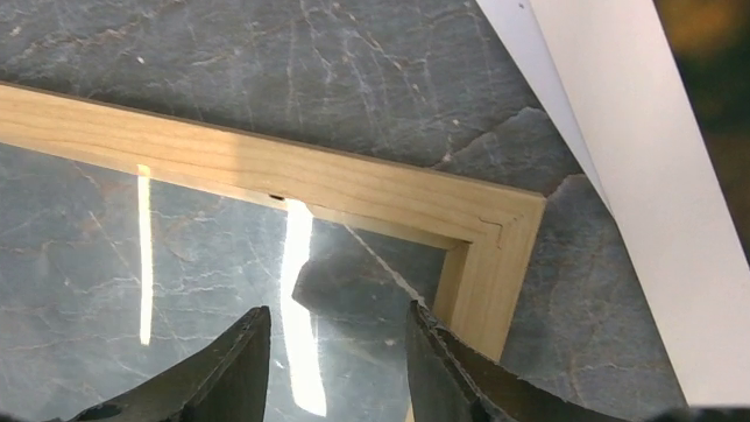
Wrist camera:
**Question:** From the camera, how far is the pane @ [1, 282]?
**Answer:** 20.0 cm

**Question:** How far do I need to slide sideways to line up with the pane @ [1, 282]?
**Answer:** left by 13.5 cm

